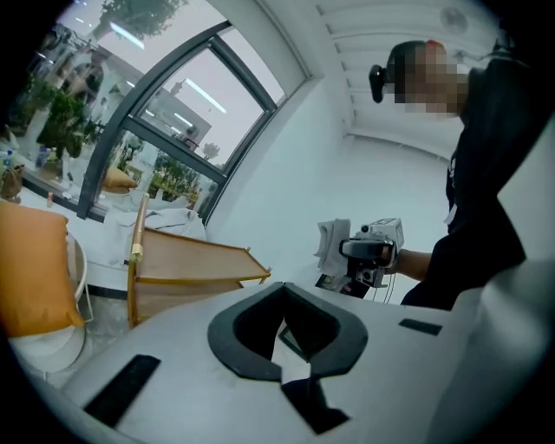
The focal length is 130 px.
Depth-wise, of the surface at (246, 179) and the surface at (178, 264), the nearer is the surface at (178, 264).
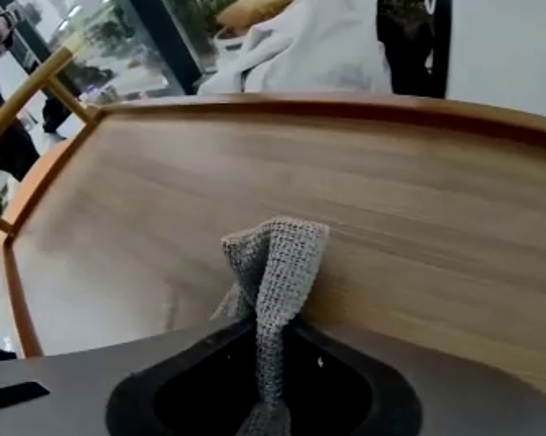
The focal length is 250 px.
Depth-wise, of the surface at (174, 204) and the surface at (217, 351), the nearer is the surface at (217, 351).
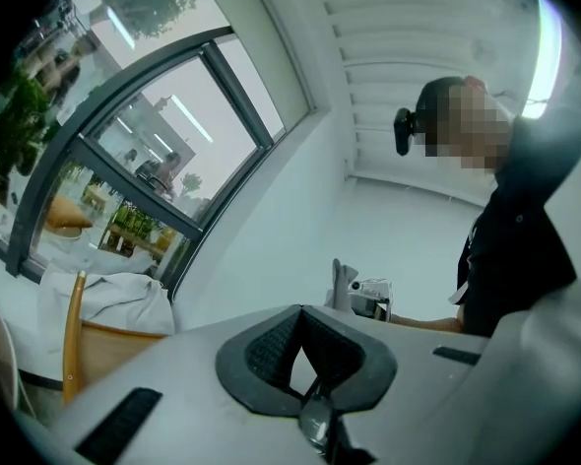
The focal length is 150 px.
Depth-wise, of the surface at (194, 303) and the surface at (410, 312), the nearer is the surface at (194, 303).
